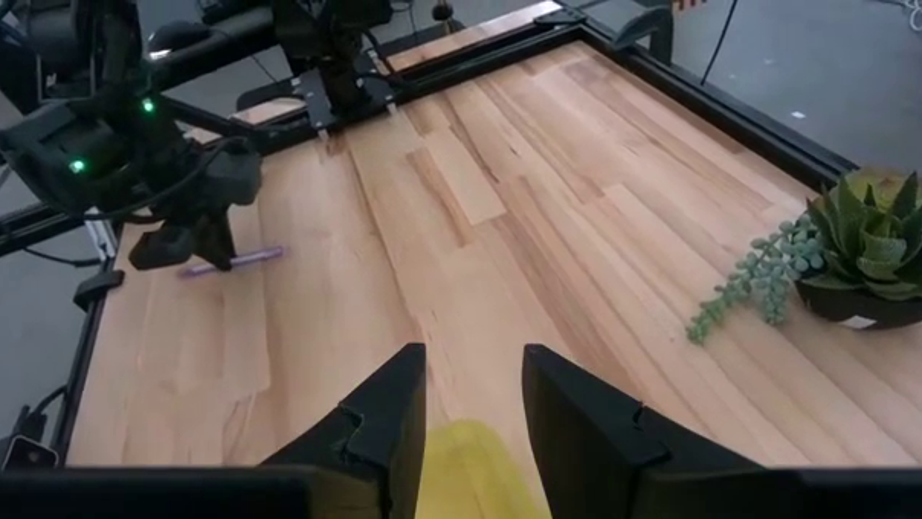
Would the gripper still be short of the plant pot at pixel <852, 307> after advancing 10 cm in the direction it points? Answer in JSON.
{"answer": true}
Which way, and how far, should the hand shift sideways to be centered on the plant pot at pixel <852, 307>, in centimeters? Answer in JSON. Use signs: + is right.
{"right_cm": 27.1}
